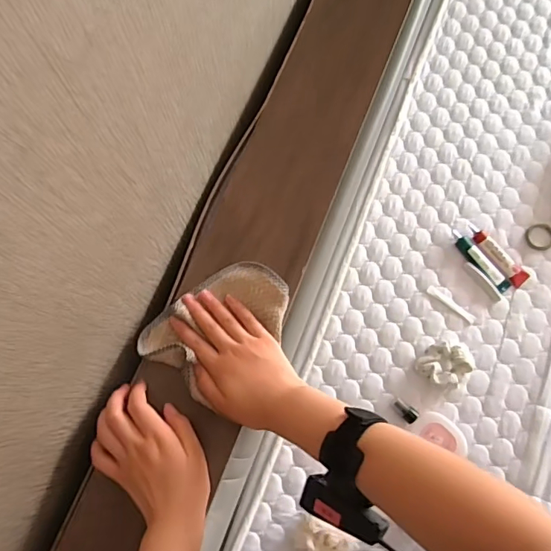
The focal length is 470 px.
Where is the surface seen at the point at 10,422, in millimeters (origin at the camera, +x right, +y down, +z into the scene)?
(-185, 103, 331)

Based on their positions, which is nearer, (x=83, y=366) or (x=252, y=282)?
(x=83, y=366)

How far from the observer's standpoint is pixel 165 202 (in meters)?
0.451

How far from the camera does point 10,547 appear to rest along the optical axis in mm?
399

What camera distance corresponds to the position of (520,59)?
2.867 feet

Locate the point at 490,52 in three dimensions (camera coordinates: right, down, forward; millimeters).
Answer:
(394, -410, 870)

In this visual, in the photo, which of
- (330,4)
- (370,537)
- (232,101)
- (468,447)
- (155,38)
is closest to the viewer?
(155,38)

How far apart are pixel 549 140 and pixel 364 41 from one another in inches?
17.59

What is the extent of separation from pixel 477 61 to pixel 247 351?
0.739 metres

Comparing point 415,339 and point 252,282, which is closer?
point 252,282

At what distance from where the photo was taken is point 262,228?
1.713 feet

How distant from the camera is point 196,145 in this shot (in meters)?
0.474

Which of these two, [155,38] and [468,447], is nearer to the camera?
[155,38]

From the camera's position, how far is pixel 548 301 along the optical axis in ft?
2.458

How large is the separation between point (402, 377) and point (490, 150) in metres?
0.424

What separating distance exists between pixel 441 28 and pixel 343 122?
497mm

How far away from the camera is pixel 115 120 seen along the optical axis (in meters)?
0.320

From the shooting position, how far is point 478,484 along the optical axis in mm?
289

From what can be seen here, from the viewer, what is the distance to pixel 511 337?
2.415 ft

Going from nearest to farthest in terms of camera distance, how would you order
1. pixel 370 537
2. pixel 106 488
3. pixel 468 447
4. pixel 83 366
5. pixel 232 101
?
pixel 370 537, pixel 83 366, pixel 106 488, pixel 232 101, pixel 468 447

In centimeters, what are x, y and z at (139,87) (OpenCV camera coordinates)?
(-9.5, -13.2, 33.2)

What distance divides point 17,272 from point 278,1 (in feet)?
1.494

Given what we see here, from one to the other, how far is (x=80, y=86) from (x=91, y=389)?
0.286 metres
